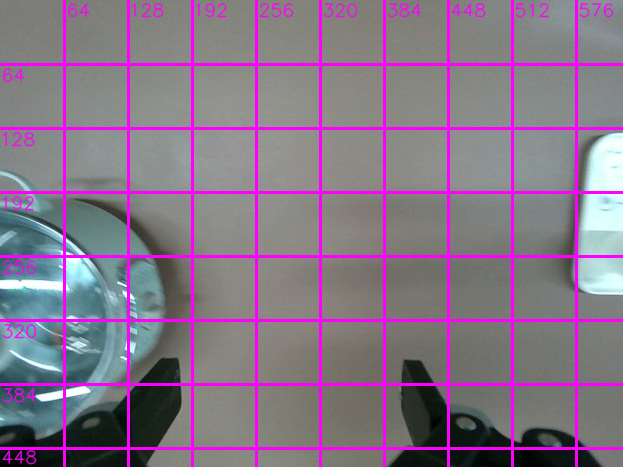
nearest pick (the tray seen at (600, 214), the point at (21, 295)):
point at (21, 295)
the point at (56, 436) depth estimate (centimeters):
10.8
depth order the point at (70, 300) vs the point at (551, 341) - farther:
point at (551, 341)
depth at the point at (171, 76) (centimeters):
48.0
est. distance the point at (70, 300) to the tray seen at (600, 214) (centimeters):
71.0
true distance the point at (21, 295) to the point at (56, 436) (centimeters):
44.6
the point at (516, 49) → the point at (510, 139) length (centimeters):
11.6
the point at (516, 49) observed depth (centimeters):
49.2
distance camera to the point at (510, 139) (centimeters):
50.7
